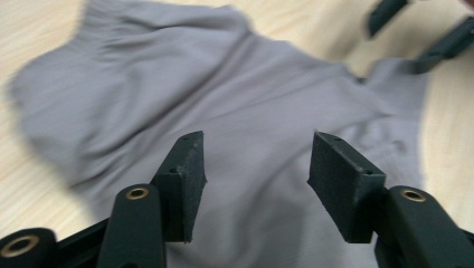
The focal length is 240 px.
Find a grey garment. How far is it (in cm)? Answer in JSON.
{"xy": [235, 95], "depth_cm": 20.4}
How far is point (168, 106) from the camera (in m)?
0.186
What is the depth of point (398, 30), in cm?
27.0
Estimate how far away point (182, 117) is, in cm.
18.8
